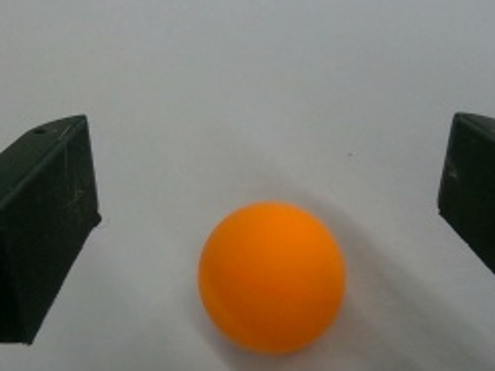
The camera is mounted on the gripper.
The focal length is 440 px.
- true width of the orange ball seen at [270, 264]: 37 mm
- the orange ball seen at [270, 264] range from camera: 108 mm
